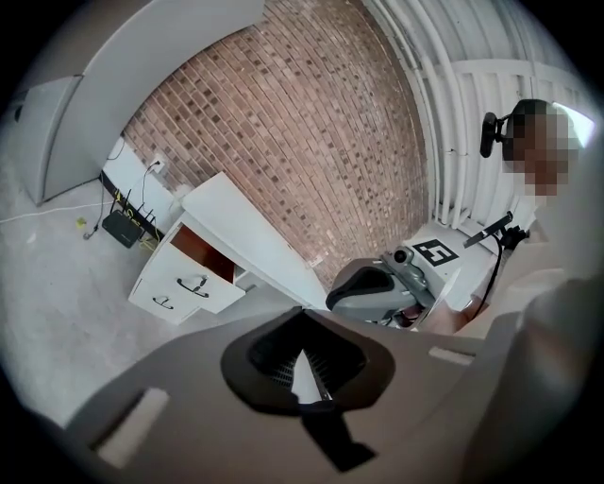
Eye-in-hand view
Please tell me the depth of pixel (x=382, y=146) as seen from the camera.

100.7 centimetres.

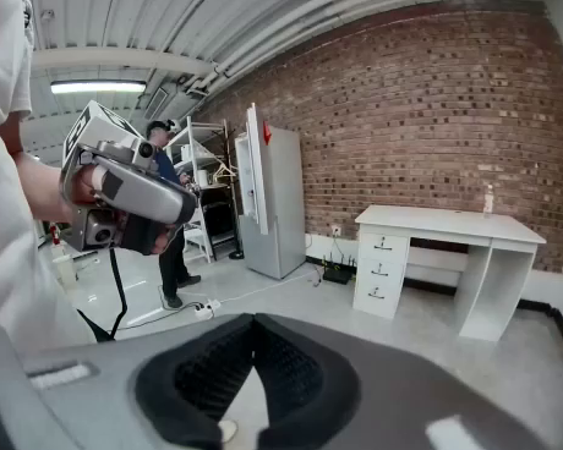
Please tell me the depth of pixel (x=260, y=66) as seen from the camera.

198.3 centimetres.

